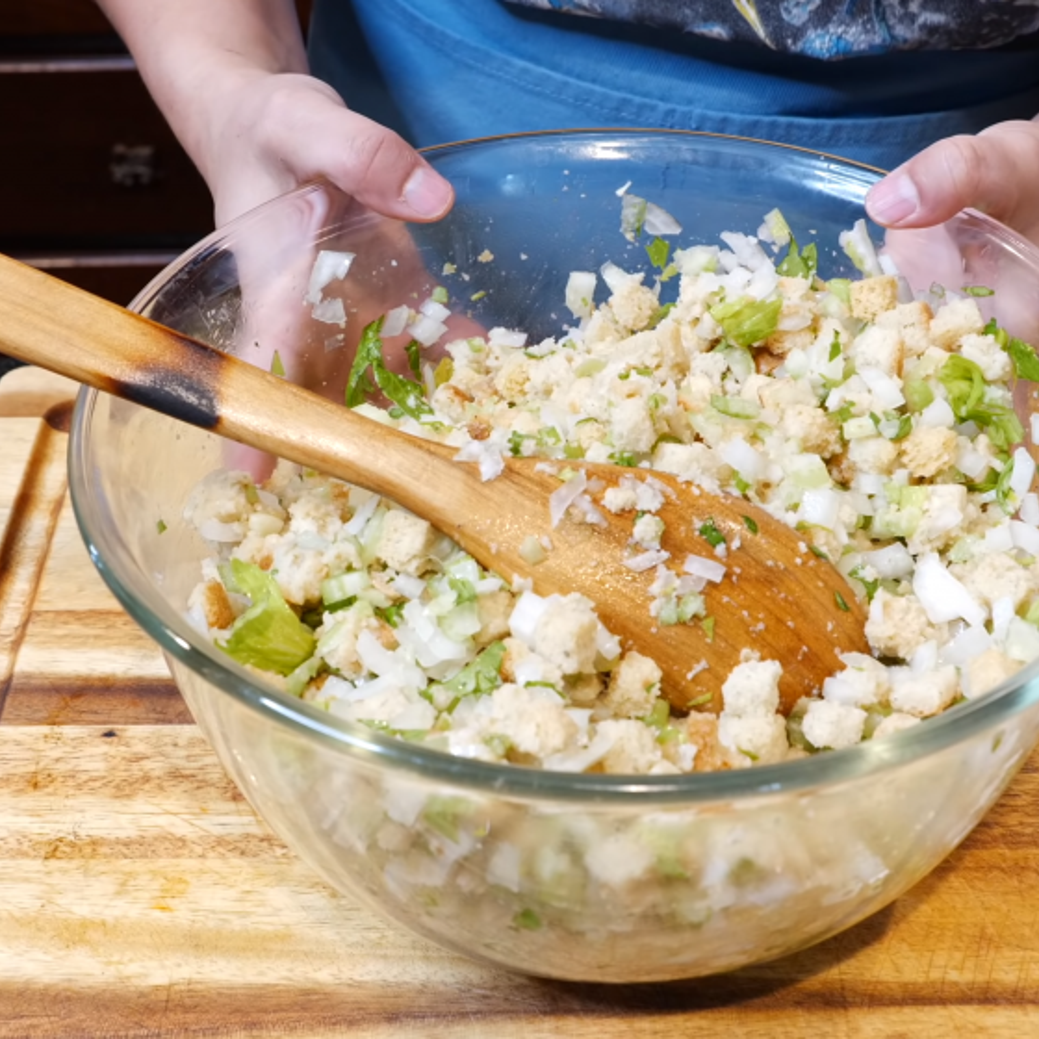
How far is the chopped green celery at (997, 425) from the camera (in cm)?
45.3
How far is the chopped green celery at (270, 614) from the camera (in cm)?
38.3
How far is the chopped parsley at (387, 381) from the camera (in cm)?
50.1
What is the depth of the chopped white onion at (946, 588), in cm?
41.1
